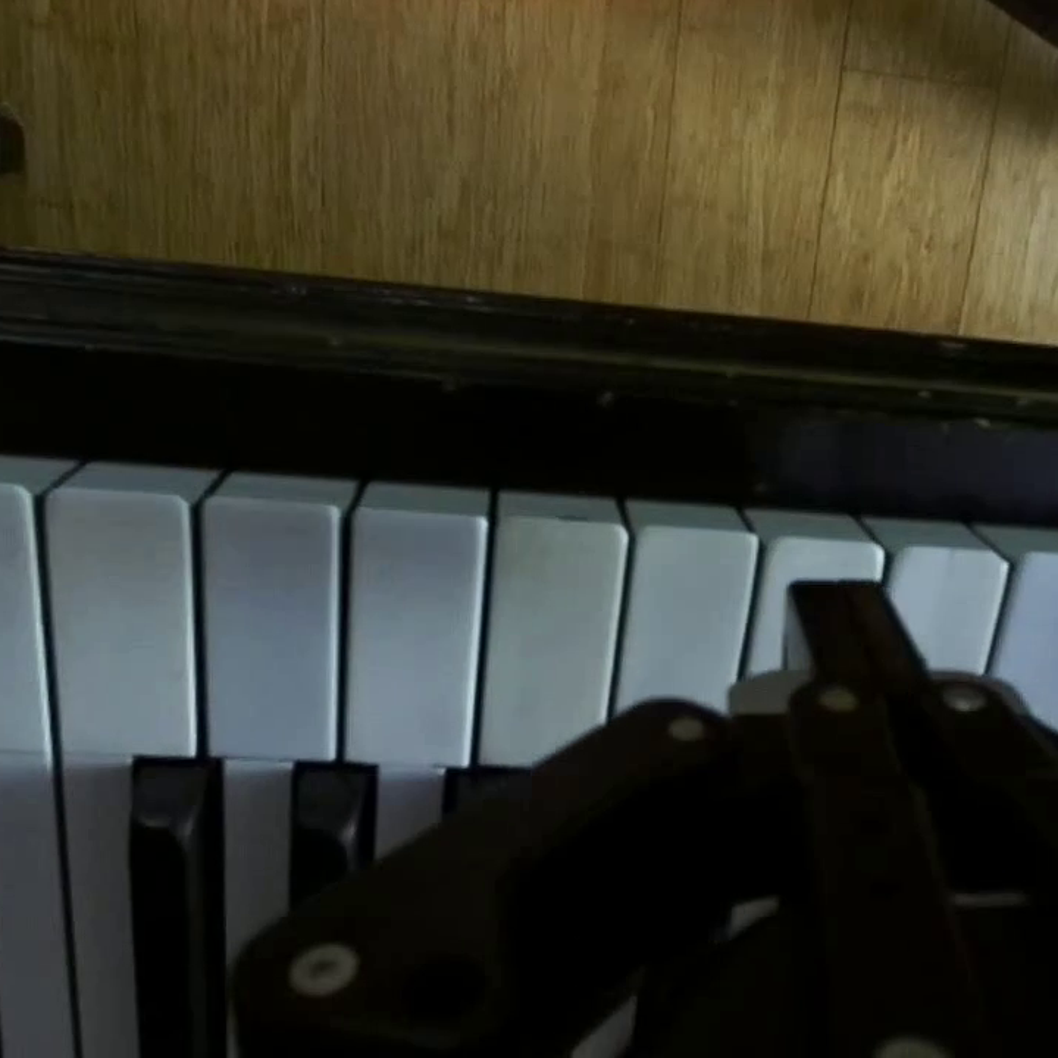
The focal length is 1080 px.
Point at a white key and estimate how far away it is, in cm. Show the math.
Pixel: (557, 575)
Edges: (488, 626), (616, 637)
Span in the image = √((616 − 488)² + (637 − 626)²) = 128 px
Physical span ≈ 2.2 cm
Distance from the camera = focal length × physical span ÷ span in the image = 1080 × 2.2 ÷ 128 = 18.6 cm
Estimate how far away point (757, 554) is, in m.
0.185
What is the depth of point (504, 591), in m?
0.181
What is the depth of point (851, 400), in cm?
20.0
